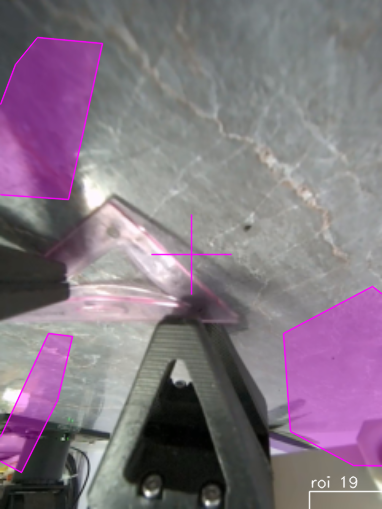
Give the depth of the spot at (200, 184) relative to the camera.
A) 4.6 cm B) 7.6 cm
B)
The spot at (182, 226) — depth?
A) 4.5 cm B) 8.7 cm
B)
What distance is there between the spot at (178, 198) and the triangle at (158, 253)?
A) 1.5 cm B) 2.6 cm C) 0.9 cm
B)
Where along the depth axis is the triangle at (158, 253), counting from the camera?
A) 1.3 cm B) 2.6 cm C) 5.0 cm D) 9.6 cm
D)
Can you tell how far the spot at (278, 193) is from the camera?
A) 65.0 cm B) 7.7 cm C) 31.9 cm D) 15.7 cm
B)
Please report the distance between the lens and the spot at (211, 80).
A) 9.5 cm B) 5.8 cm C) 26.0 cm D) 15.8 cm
B)
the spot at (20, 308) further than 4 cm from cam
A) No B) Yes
B)
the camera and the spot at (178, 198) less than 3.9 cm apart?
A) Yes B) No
B)
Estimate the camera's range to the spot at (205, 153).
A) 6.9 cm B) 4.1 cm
A)
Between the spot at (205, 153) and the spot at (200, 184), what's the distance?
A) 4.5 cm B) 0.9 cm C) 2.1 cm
B)
